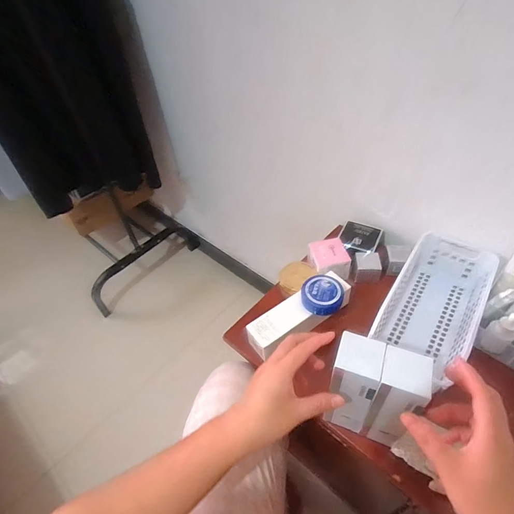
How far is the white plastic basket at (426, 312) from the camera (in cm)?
55.8
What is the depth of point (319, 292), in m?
0.540
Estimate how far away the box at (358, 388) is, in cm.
41.2
